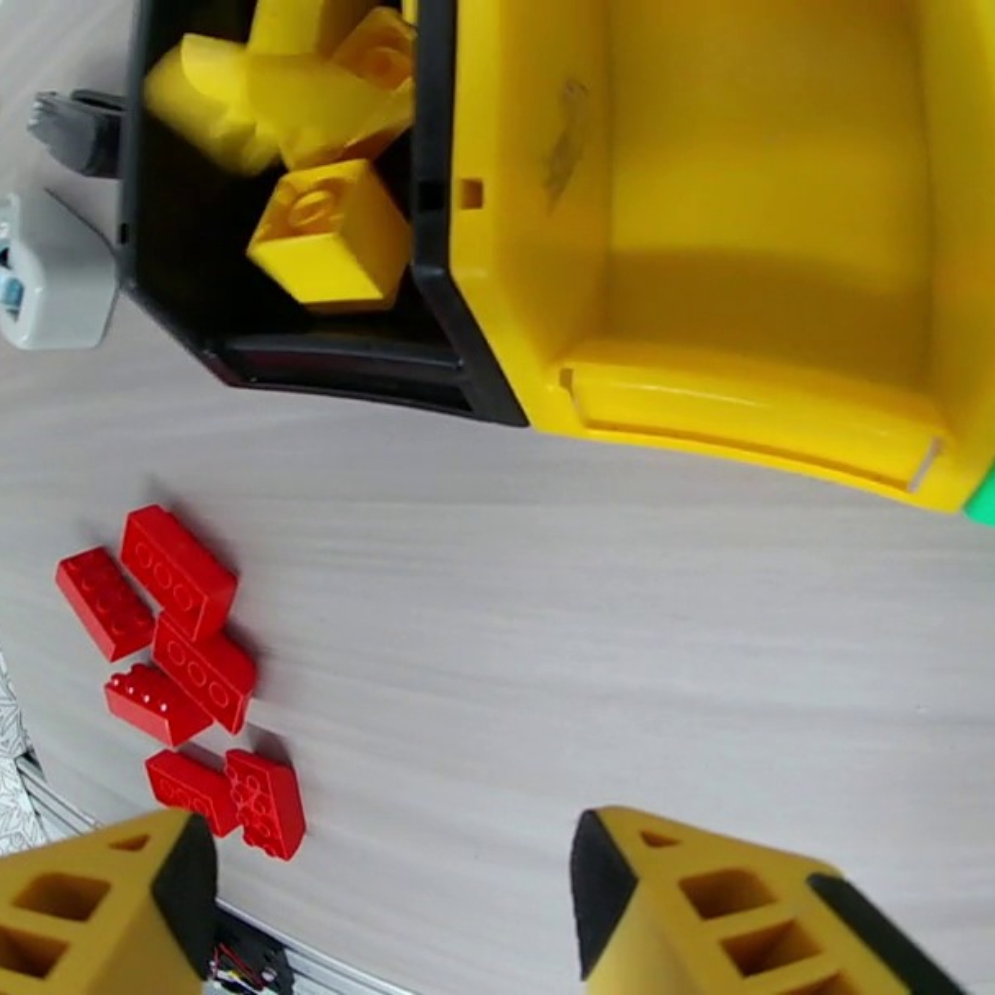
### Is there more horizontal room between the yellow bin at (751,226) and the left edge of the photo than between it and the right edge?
Yes

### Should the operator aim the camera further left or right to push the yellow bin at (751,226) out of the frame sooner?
Left

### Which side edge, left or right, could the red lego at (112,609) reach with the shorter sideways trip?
Left

